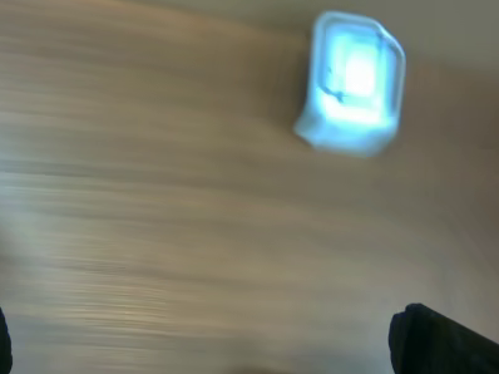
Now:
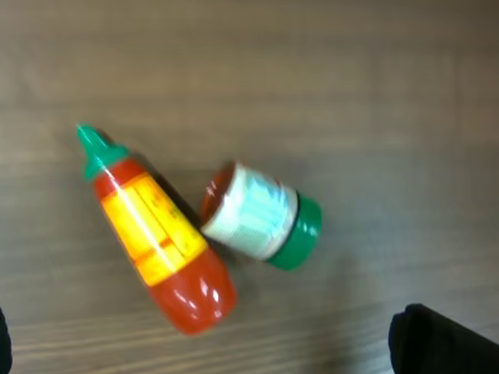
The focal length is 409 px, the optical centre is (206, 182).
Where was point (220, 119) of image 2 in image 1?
[308, 313]
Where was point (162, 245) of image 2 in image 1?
out of view
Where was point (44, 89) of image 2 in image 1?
[172, 264]
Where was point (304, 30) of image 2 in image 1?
[386, 245]
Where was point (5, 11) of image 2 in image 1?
[156, 199]
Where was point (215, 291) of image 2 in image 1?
out of view
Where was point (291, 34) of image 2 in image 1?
[375, 247]
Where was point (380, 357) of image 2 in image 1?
out of view
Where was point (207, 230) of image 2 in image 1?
out of view
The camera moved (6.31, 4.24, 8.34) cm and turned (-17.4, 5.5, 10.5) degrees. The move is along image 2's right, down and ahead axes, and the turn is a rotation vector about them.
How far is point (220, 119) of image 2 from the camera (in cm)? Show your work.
Same point in image 1: (308, 313)
Lens distortion: small
With the camera's turn undone = (308, 313) rotated by (17.4, -5.5, -10.5) degrees = (273, 168)
Disparity in x = 273 - 220 = 53 px
Pixels from centre = 273 - 206 = 67 px
Depth = (focal length * move right - pixels from centre * move ahead) / disparity = (409 * 6.31 - 67 * 8.34) / 53 = (2580.79 - 558.78) / 53 = 2022.01 / 53 = 38.2 cm
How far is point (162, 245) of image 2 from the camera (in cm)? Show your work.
Same point in image 1: out of view, so can't triangulate
Depth ~ 29.7 cm
